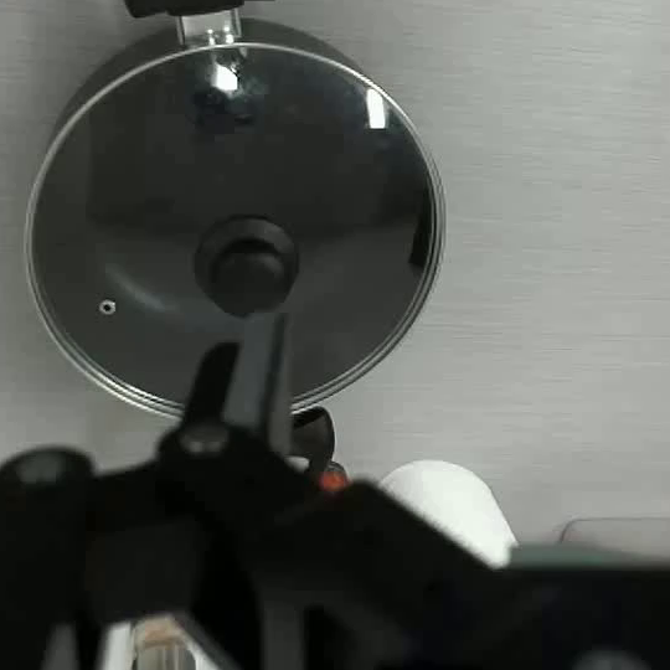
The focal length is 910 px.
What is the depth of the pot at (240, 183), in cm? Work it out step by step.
True span ≈ 25.4 cm
Edges: (161, 412), (311, 36)
Apparent span = √((311 - 161)² + (412 - 36)²) = 405 px
Distance = focal length × true span / apparent span = 910 × 25.4 / 405 = 57.1 cm
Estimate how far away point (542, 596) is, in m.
0.084
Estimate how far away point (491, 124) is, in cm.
66.3
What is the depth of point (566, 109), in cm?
66.8
